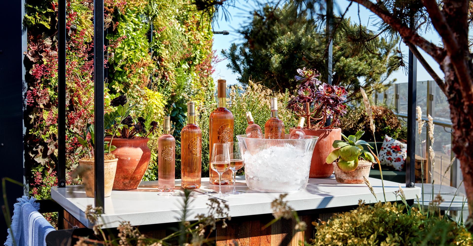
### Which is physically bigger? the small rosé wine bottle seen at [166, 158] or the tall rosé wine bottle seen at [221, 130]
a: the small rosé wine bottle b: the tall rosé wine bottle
b: the tall rosé wine bottle

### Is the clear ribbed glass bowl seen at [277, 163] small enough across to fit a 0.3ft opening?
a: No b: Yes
a: No

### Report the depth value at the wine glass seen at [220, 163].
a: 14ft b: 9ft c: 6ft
c: 6ft

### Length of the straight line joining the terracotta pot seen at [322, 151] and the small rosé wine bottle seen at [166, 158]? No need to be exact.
2ft.

